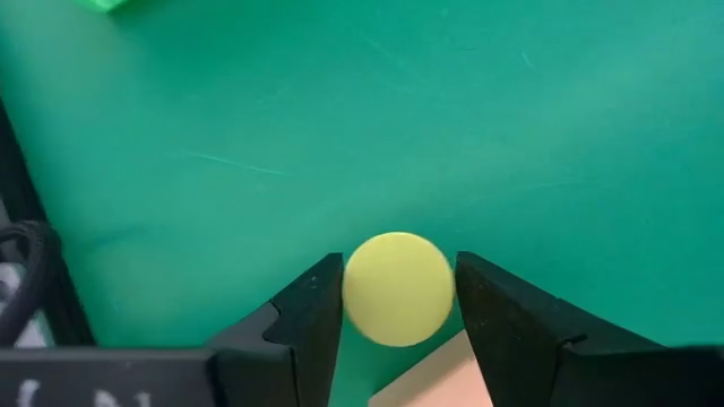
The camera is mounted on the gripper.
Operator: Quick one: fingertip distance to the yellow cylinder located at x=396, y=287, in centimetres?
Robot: 0.6 centimetres.
